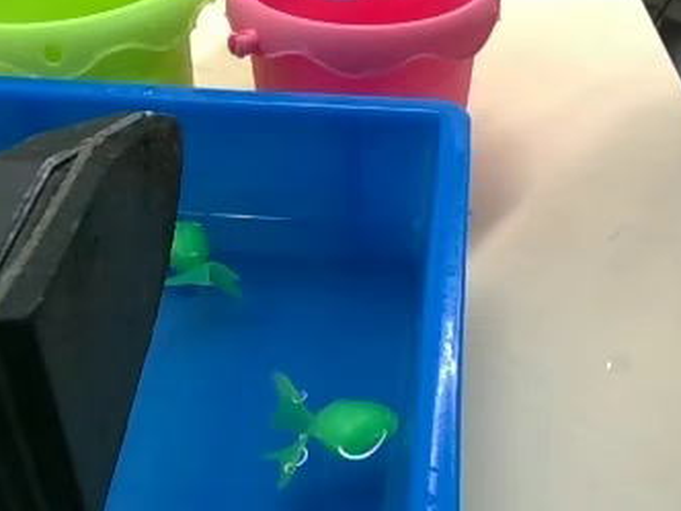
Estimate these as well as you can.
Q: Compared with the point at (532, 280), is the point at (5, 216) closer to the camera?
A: Yes
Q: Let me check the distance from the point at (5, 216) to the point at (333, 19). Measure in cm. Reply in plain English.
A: Straight line: 30.8 cm.
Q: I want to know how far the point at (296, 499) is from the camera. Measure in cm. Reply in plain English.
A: About 22.9 cm.
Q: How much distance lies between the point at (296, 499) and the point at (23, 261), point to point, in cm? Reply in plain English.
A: Straight line: 17.9 cm.
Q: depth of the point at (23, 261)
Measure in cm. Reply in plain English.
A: The depth is 6.4 cm.
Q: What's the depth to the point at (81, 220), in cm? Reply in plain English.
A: It's about 6.8 cm away.
